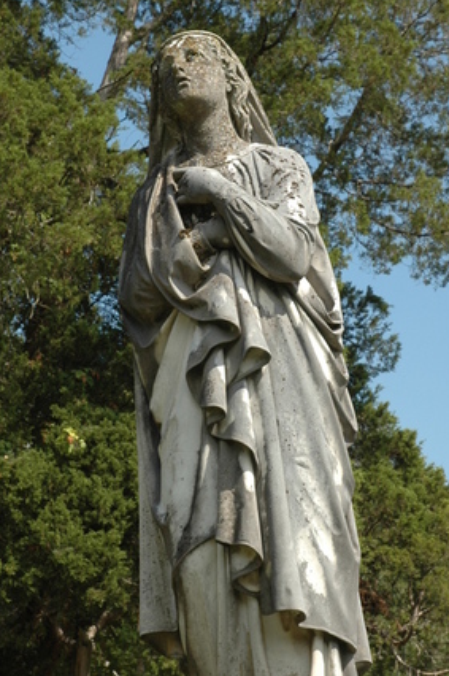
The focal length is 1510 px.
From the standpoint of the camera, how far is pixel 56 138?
484 inches

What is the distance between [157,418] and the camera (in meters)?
4.43

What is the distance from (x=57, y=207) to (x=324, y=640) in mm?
8171

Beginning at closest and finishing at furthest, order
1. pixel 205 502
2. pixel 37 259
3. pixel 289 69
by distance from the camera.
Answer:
pixel 205 502 → pixel 37 259 → pixel 289 69

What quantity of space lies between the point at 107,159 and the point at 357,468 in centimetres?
370

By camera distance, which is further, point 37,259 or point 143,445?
point 37,259

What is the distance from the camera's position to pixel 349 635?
405 centimetres

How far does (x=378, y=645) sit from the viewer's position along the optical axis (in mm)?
13117

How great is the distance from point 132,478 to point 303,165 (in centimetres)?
712

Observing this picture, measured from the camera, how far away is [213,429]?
418cm

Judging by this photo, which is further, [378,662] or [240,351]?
[378,662]

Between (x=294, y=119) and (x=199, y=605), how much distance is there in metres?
10.4

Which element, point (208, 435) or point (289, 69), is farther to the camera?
point (289, 69)

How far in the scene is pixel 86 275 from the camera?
41.1 feet

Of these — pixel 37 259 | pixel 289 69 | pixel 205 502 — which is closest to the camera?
pixel 205 502

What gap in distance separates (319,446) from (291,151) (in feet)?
3.55

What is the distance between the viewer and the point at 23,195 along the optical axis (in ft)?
37.7

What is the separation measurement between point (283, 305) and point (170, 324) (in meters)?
0.34

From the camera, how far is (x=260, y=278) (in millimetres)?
4452

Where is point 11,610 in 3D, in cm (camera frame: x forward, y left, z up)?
(1118, 157, -201)

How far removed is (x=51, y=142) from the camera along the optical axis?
12214 mm

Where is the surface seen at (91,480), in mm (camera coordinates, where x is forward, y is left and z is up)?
(11260, 990, -1055)

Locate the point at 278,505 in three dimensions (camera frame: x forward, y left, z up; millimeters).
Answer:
(4043, -144, -448)
